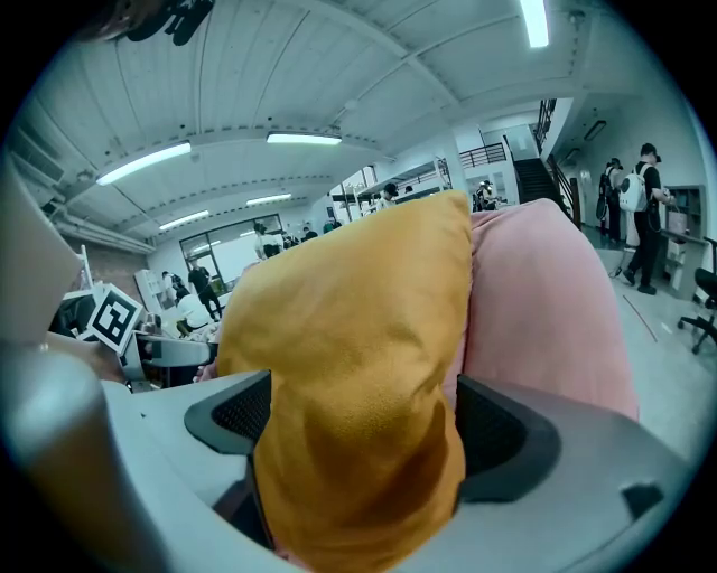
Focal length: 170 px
Measured from the camera, the closer of the surface at (258, 184) and the surface at (457, 177) is the surface at (457, 177).
Looking at the surface at (267, 179) and the surface at (206, 330), the one further back is the surface at (267, 179).
In camera coordinates, the surface at (231, 186) has a depth of 2.9 m.
The estimated depth of the surface at (267, 194) from the camera is 3.8 m.
Along the camera's viewing axis, the surface at (326, 167) is 3.8 m out.
Measured point to point, the surface at (326, 167) and the surface at (231, 186) are 2.4 m apart.
The distance of the surface at (457, 177) from the surface at (267, 179) is about 4.1 m.
